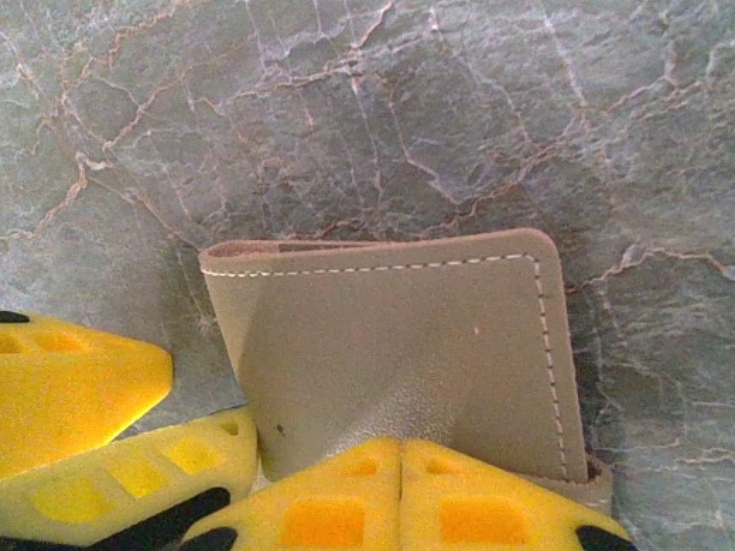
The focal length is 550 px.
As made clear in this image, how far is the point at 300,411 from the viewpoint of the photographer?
114mm

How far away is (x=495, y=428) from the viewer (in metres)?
0.094

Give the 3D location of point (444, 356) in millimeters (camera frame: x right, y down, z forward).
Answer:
(13, 14, 93)

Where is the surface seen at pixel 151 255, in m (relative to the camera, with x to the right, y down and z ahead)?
(-0.056, -0.005, 0.147)

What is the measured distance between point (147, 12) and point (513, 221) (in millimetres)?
91

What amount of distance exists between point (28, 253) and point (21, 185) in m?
0.022

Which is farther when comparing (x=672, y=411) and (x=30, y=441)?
(x=30, y=441)

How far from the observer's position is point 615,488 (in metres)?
0.101

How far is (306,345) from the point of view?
0.351ft

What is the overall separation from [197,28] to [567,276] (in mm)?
90

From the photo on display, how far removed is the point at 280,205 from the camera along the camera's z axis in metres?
0.120

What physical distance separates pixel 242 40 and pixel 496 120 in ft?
0.181

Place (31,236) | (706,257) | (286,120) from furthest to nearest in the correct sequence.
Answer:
(31,236) > (286,120) > (706,257)

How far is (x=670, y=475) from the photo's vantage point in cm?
9.5

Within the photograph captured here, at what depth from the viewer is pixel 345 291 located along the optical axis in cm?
9.8

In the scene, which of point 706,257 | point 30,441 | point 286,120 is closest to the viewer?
point 706,257

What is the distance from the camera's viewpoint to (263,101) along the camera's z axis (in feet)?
0.370

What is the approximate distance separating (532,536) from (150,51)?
0.397ft

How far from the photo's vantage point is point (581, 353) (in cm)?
9.6

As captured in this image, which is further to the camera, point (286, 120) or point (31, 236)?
point (31, 236)

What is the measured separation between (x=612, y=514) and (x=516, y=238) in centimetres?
6.0

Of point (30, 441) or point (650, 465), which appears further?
point (30, 441)

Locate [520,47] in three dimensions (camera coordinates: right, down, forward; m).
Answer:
(0.024, -0.036, 0.084)
